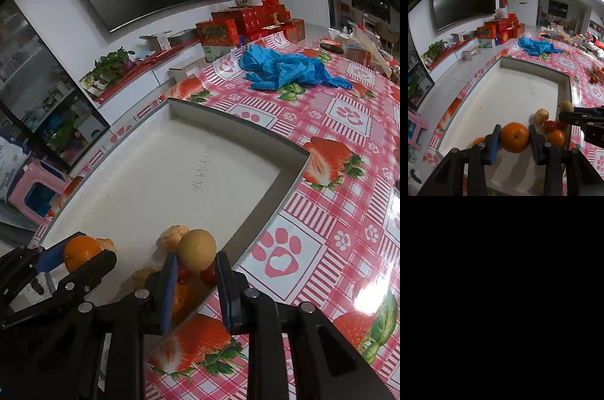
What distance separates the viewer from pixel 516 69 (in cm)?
26.9

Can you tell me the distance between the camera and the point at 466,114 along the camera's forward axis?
18.7 centimetres

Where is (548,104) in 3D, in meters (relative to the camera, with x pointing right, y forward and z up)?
(0.097, 0.195, -0.014)

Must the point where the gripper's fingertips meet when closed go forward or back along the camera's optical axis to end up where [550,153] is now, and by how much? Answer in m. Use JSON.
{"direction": "back", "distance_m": 0.068}

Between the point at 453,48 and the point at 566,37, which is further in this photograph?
the point at 453,48

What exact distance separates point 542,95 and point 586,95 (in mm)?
157

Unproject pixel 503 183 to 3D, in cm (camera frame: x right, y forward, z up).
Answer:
(-0.8, 10.8, -14.3)

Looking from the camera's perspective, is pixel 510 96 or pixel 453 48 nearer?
pixel 510 96

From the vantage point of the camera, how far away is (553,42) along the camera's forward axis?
45.7cm

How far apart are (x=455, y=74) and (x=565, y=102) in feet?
4.718

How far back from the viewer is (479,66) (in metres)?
1.298

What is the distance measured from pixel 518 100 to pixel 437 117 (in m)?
1.034

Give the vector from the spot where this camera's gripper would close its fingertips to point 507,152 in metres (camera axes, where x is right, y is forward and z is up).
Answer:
(-0.011, 0.015, -0.052)

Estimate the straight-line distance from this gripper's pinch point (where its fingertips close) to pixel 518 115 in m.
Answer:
0.058

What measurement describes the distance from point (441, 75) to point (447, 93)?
41.4 cm

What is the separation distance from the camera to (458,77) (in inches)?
46.23

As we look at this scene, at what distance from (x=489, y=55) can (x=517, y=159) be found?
1.617 meters

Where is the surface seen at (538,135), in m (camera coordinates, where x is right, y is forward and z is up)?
(0.034, 0.090, -0.041)

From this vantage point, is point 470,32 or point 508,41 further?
point 508,41

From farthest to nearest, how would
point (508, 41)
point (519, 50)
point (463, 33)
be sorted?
point (508, 41), point (463, 33), point (519, 50)

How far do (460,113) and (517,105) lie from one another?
0.396 ft

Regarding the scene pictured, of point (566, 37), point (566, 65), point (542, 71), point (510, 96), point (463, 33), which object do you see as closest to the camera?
point (510, 96)

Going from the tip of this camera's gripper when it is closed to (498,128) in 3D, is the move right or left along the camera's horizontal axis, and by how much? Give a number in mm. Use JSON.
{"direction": "left", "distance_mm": 22}

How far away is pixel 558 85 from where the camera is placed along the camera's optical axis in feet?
0.751

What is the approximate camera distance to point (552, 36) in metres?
0.647

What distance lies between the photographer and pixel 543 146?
0.235 ft

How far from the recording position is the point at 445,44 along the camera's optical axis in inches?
45.03
